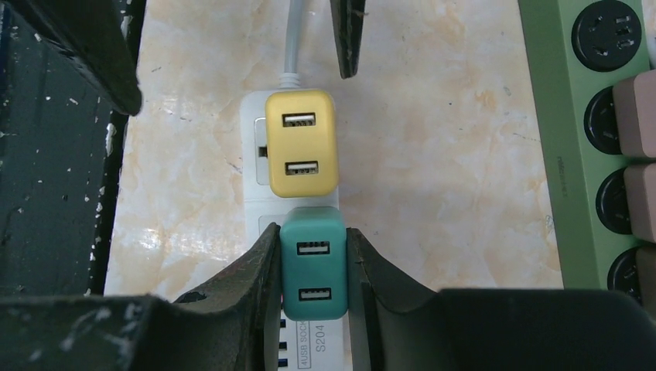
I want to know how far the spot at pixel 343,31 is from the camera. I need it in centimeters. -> 10.5 cm
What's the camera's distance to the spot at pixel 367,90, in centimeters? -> 19.9 cm
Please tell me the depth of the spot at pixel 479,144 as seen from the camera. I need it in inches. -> 8.0 in
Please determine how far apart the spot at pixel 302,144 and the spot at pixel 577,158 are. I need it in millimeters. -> 158 mm
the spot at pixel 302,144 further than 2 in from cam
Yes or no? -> Yes
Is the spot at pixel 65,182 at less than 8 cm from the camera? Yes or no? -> No
